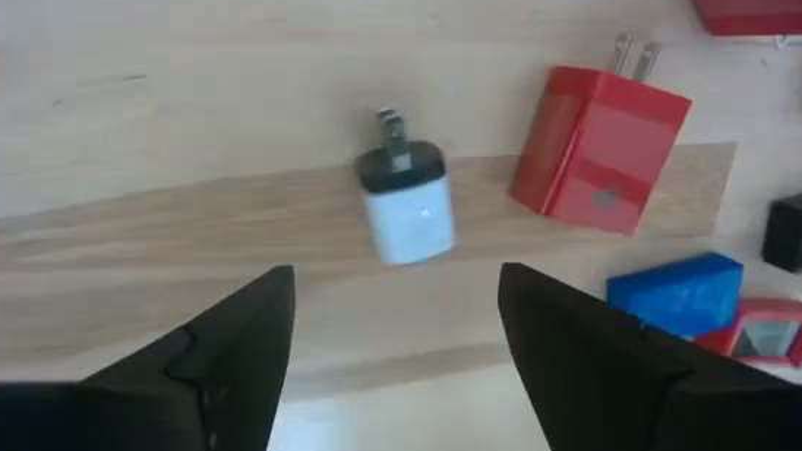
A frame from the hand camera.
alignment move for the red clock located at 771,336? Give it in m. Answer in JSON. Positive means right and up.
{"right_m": 0.210, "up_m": -0.098}

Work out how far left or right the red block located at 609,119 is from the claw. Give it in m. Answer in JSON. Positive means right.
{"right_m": 0.079}

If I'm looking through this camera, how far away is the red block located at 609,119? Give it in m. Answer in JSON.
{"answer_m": 0.169}

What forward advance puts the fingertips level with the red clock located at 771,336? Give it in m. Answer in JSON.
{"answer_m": 0.116}

